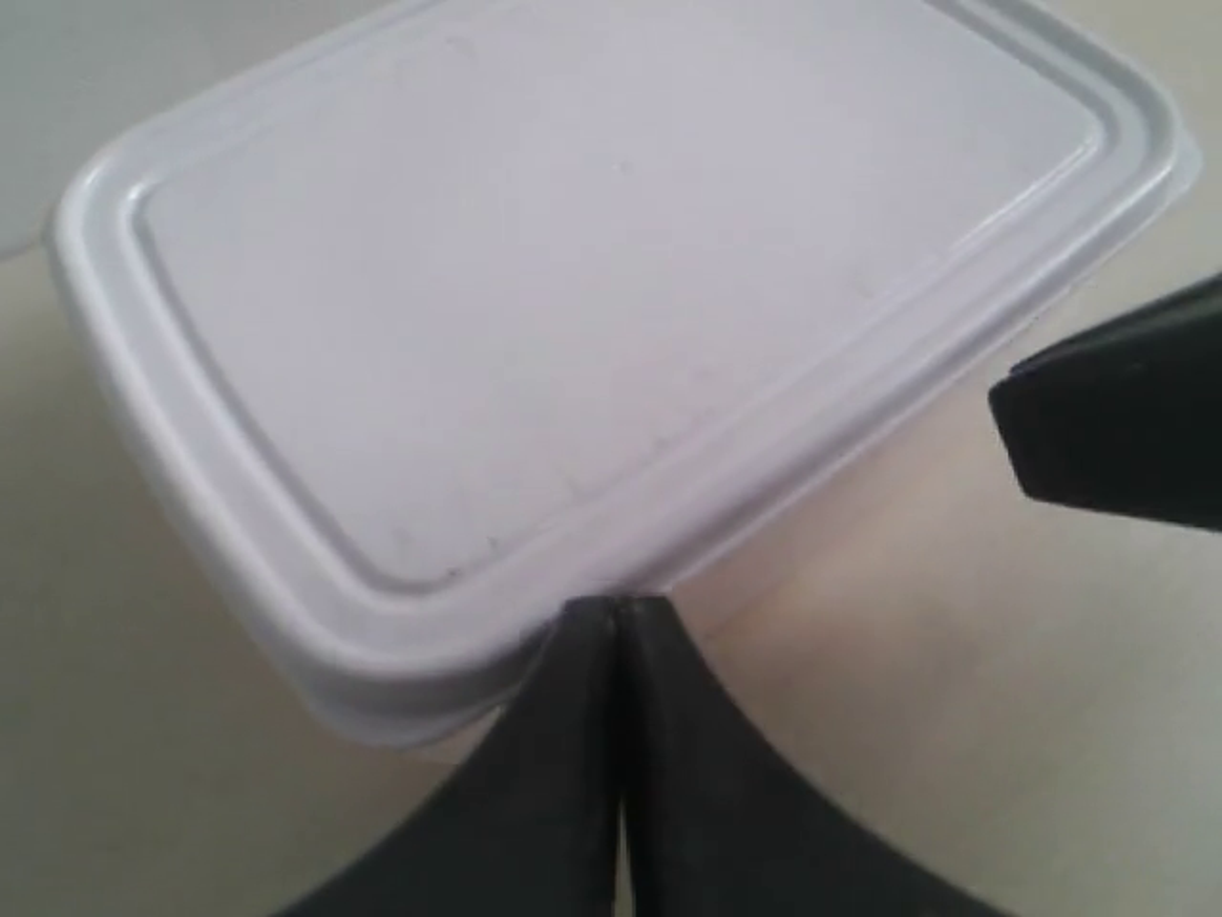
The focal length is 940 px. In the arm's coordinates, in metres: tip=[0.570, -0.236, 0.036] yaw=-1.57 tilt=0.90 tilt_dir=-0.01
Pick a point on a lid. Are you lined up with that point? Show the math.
Lid: pixel (482, 310)
Where the gripper would land if lowered vertically: (608, 766)
Error right in the image ≈ -0.021 m
Error up in the image ≈ 0.055 m
Image right, in the arm's axes = (cos(yaw), sin(yaw)) = (cos(-1.57), sin(-1.57)) = (0.001, -1.000)
Image up, in the arm's axes = (-sin(yaw), cos(yaw)) = (1.000, 0.001)
Move = error right × image right + error up × image up = -0.021 × (0.001, -1.000) + 0.055 × (1.000, 0.001) = (0.055, 0.021) m
Goal = tip + move = (0.570, -0.236) + (0.055, 0.021) = (0.625, -0.215) m
Length of the move = √(0.055² + 0.021²) = 0.059 m
Lined up (within 0.02 m)? 0.059 ≥ 0.02, so no
